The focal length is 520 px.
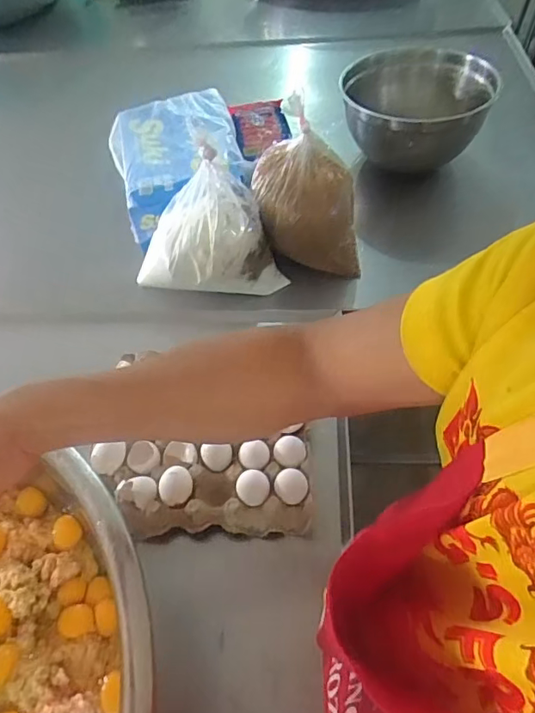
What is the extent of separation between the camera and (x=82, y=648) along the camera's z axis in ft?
1.631

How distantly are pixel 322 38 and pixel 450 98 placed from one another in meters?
0.719

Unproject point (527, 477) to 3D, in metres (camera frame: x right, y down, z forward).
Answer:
(0.117, 0.054, 0.232)

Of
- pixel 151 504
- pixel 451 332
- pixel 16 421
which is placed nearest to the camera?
pixel 451 332

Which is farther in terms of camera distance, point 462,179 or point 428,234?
point 428,234

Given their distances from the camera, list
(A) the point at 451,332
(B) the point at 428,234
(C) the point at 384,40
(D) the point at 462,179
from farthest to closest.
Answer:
(C) the point at 384,40
(B) the point at 428,234
(D) the point at 462,179
(A) the point at 451,332

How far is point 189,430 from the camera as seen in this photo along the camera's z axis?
41.4 cm

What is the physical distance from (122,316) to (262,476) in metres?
0.415

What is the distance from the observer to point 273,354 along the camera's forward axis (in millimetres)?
407

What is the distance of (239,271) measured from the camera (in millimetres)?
871

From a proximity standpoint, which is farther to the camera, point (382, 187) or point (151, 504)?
point (382, 187)

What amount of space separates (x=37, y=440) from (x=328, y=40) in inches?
67.44

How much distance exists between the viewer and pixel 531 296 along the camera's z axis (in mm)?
260

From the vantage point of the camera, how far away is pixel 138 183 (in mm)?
973

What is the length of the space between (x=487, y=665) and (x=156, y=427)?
0.271 meters

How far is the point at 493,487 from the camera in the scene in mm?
252

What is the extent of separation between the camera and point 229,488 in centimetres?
66.6

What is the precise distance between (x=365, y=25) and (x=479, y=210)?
2.834 ft

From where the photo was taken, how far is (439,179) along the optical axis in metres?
1.142

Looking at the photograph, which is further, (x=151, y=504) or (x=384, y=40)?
(x=384, y=40)

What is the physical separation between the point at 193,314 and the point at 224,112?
19.70 inches

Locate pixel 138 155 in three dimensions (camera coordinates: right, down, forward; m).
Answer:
(-0.258, -0.404, 1.032)

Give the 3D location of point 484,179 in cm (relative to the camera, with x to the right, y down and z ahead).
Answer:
(50.7, -41.3, 120.2)
